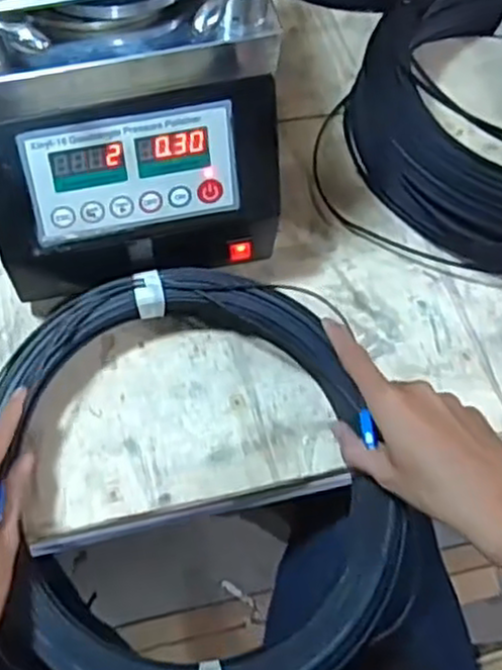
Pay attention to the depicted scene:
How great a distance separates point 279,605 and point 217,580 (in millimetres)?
601

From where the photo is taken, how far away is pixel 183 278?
0.57 metres

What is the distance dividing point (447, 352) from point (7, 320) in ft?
1.24

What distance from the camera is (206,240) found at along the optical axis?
580 mm

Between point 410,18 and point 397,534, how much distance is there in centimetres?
43.3

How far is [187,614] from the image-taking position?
123.8cm

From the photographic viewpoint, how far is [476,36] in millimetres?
745

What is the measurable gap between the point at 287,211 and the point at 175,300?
0.535 ft

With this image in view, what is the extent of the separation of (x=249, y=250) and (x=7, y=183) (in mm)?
205

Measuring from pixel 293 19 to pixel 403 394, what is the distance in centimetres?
45.0

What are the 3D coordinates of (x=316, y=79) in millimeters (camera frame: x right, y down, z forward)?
(65, -263, 722)

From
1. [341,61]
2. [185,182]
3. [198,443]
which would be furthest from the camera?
[341,61]

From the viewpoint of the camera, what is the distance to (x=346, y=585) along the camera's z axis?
54.1 centimetres

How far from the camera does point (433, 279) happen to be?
660mm

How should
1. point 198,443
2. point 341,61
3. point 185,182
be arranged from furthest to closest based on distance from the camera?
point 341,61 > point 198,443 > point 185,182

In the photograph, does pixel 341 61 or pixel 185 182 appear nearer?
pixel 185 182

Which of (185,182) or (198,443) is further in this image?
(198,443)

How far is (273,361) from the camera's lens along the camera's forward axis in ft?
2.05

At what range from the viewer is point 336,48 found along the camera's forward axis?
740 mm

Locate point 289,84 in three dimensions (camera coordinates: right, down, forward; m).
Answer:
(0.038, -0.257, 0.719)

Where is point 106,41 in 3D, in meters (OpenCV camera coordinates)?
(-0.094, -0.191, 0.440)

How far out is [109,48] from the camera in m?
0.44

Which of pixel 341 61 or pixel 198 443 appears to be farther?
pixel 341 61
